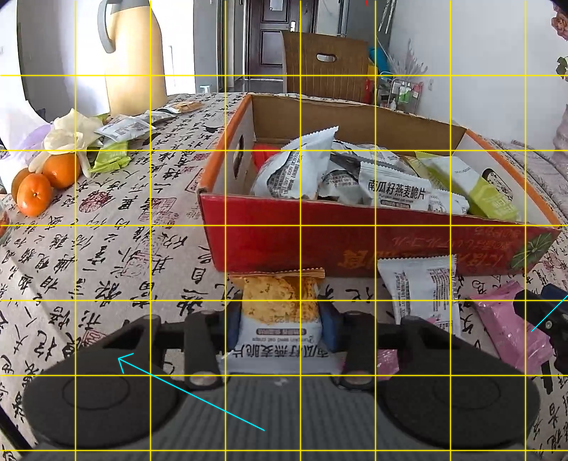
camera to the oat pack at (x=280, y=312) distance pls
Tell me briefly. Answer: The depth is 125 mm.
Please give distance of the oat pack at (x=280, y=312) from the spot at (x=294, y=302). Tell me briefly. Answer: 9 mm
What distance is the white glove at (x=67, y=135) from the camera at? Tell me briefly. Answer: Roughly 257 mm from the viewpoint.
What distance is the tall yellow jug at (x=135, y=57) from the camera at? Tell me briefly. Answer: The tall yellow jug at (x=135, y=57) sits about 378 mm away.
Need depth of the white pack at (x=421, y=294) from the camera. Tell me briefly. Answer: I'd say 153 mm.
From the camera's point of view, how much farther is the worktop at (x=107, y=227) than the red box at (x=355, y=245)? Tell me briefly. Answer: Around 55 mm deeper.
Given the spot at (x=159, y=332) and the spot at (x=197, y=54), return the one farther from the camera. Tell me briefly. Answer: I'd go with the spot at (x=197, y=54).
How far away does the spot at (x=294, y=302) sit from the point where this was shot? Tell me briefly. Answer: It's 130 mm away.
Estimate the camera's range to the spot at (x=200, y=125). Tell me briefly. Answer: The depth is 396 mm.
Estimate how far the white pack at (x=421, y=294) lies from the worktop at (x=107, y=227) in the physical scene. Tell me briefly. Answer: I get 271 mm.
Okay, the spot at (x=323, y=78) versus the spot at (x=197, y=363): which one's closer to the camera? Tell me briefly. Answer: The spot at (x=197, y=363), by the look of it.
